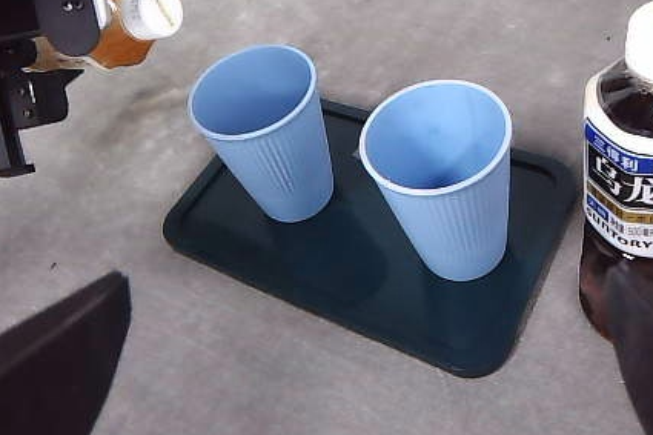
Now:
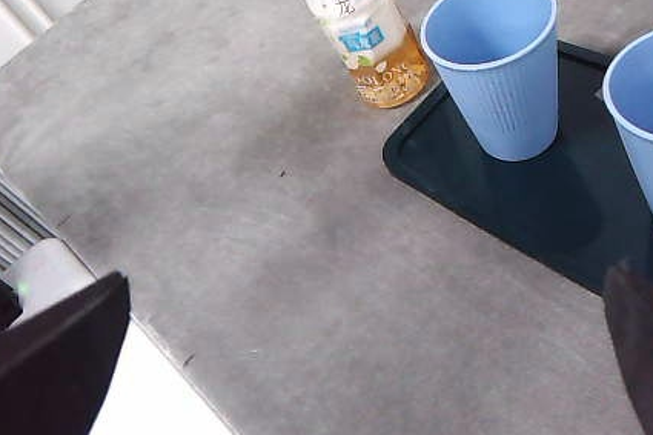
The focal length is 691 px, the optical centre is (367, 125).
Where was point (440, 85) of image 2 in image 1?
[215, 156]
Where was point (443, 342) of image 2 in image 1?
[236, 418]
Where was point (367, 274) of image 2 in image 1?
[153, 360]
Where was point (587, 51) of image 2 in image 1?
[355, 109]
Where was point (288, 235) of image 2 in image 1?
hidden
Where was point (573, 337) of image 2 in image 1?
[360, 388]
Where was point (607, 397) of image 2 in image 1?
out of view
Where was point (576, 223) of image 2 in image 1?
[356, 275]
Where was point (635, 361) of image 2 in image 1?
on the gripper
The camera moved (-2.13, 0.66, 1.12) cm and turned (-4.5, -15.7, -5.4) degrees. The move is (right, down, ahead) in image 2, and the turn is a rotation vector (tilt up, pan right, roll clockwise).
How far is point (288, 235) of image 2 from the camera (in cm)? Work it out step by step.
Match in image 1: hidden, so can't triangulate
Estimated depth ~ 50.5 cm
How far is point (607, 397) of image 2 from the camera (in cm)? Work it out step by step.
Match in image 1: out of view, so can't triangulate
Estimated depth ~ 36.0 cm
